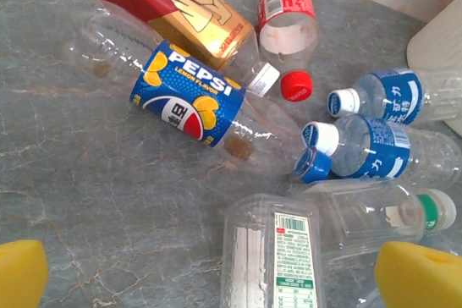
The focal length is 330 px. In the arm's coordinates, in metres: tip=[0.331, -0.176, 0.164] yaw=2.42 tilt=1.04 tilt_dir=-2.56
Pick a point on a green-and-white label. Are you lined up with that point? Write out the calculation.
Green-and-white label: pixel (296, 303)
Spot straight below the gripper: (117, 297)
Offset right in the image ≈ 0.096 m
Offset up in the image ≈ -0.005 m
Image right, in the arm's axes = (cos(yaw), sin(yaw)) = (cos(2.42), sin(2.42)) = (-0.751, 0.661)
Image up, in the arm's axes = (-sin(yaw), cos(yaw)) = (-0.661, -0.751)
Move = offset right * image right + offset up * image up = 0.096 * (-0.751, 0.661) + (-0.005) * (-0.661, -0.751) = (-0.069, 0.067) m
Target = tip + move = (0.331, -0.176) + (-0.069, 0.067) = (0.262, -0.109) m
Distance to move = sqrt((-0.069)^2 + 0.067^2) = 0.096 m
Lined up (within 0.02 m)? 0.096 >= 0.02, so no
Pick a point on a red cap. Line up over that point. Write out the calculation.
Red cap: pixel (296, 83)
Spot straight below the gripper: (117, 297)
Offset right in the image ≈ 0.136 m
Offset up in the image ≈ 0.184 m
Image right, in the arm's axes = (cos(yaw), sin(yaw)) = (cos(2.42), sin(2.42)) = (-0.751, 0.661)
Image up, in the arm's axes = (-sin(yaw), cos(yaw)) = (-0.661, -0.751)
Move = offset right * image right + offset up * image up = 0.136 * (-0.751, 0.661) + 0.184 * (-0.661, -0.751) = (-0.224, -0.048) m
Target = tip + move = (0.331, -0.176) + (-0.224, -0.048) = (0.107, -0.224) m
Distance to move = sqrt((-0.224)^2 + (-0.048)^2) = 0.229 m
Lined up before moving (within 0.02 m)? 0.229 >= 0.02, so no
